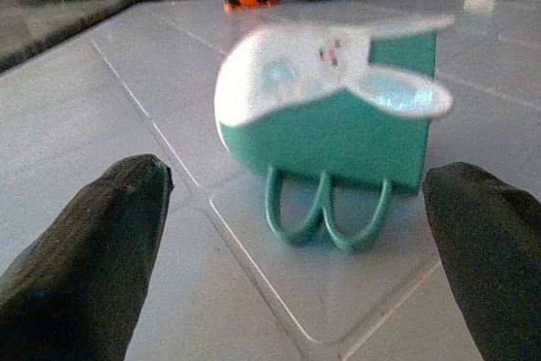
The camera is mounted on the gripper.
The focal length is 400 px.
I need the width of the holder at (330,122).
about 0.095 m
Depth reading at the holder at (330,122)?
about 0.169 m
